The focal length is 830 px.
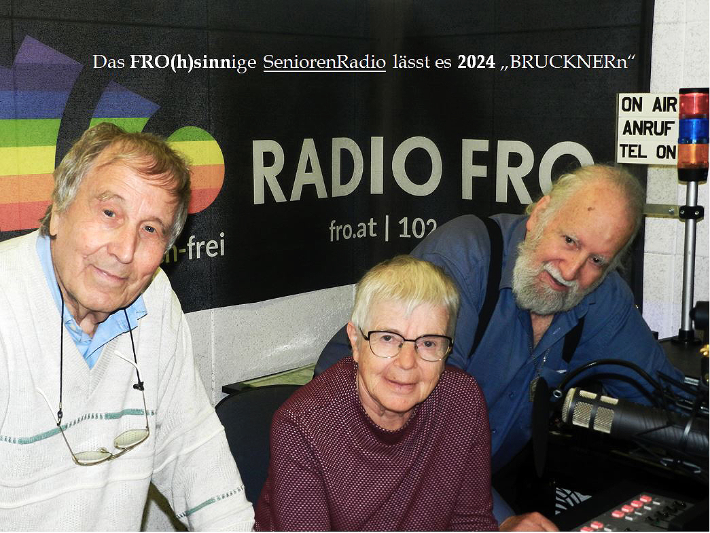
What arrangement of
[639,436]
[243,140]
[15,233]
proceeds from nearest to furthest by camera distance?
[639,436] < [15,233] < [243,140]

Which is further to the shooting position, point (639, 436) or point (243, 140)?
point (243, 140)

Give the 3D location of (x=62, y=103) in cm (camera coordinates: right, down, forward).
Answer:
(-110, -61, 309)

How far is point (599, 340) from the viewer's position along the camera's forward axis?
89.3 inches

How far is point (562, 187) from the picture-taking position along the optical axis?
2111 mm

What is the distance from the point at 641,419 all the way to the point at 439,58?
302 centimetres

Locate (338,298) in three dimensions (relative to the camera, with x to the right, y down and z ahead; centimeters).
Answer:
(-9, 17, 434)

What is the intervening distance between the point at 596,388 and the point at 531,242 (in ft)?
1.35

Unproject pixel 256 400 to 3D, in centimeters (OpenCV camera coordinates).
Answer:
(-25, 34, 207)

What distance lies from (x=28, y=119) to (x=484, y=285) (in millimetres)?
1830

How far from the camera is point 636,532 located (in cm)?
155

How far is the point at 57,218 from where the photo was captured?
1562 mm

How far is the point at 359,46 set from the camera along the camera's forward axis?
4227 millimetres

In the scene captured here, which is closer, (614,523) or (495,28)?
(614,523)

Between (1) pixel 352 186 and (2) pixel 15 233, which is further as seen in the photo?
(1) pixel 352 186

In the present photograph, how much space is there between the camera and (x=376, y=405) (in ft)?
6.09

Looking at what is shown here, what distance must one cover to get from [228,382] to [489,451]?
213 centimetres

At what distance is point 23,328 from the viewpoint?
1.51m

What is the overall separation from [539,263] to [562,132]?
181cm

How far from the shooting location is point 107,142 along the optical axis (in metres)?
1.57

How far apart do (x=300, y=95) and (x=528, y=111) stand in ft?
3.55

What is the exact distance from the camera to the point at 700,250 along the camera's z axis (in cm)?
339

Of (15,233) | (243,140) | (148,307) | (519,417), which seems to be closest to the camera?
(148,307)
